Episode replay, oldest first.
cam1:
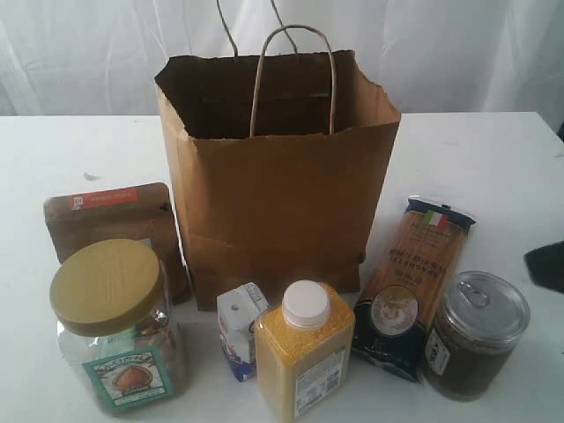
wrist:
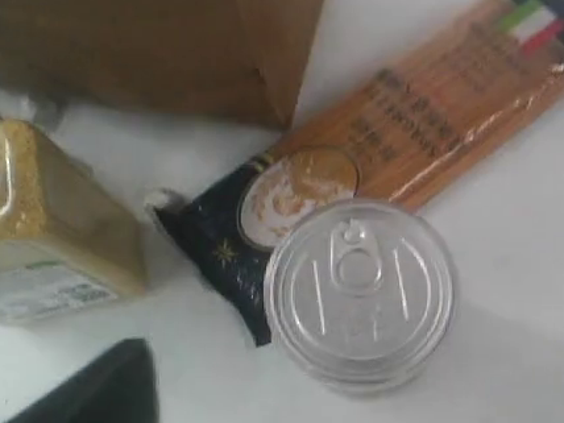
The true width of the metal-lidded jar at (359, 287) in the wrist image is 7.3 centimetres.
